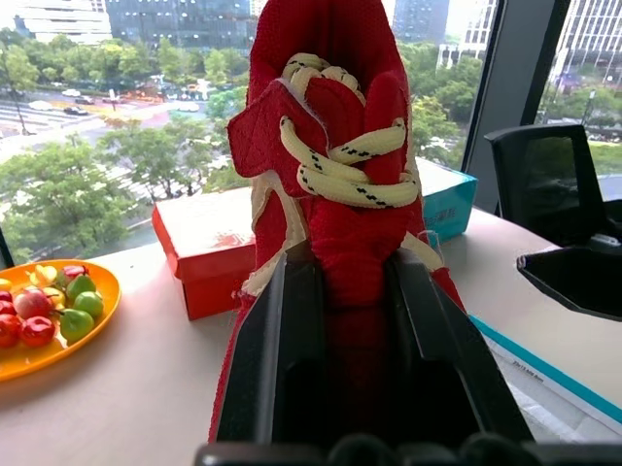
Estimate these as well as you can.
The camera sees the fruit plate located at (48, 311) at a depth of 16.0 inches.
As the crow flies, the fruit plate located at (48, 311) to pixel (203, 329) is 6.5 inches.
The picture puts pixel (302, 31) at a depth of 4.1 inches.
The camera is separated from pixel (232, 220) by 18.2 inches.
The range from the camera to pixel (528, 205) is 40.7 inches.
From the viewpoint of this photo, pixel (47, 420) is 12.7 inches away.
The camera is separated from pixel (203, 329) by 16.7 inches.
